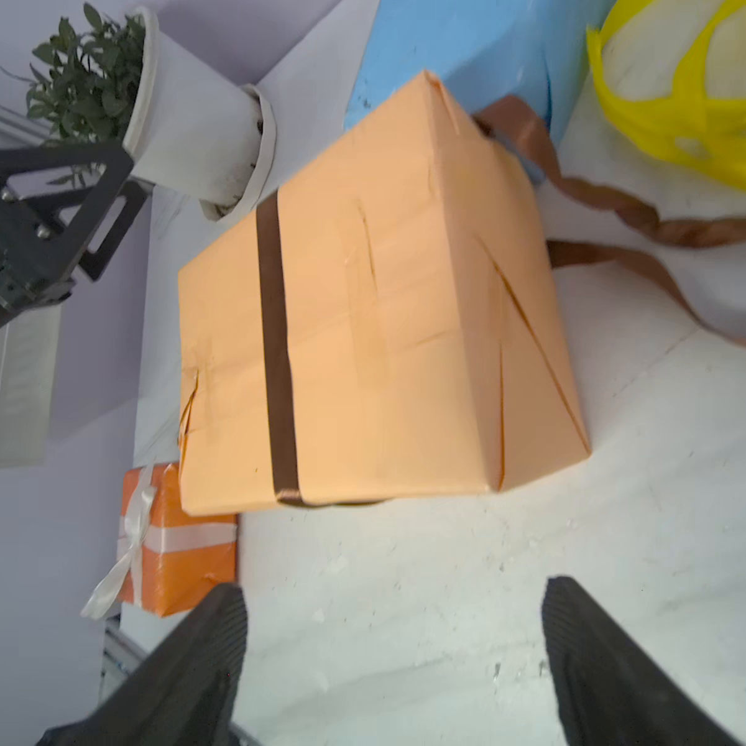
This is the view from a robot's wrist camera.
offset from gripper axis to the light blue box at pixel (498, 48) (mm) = 56 right / 130 up
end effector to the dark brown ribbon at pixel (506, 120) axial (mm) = 173
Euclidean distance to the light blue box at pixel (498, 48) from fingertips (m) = 0.25
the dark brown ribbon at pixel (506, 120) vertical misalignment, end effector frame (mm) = 96 up
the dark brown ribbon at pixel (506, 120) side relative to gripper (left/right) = right
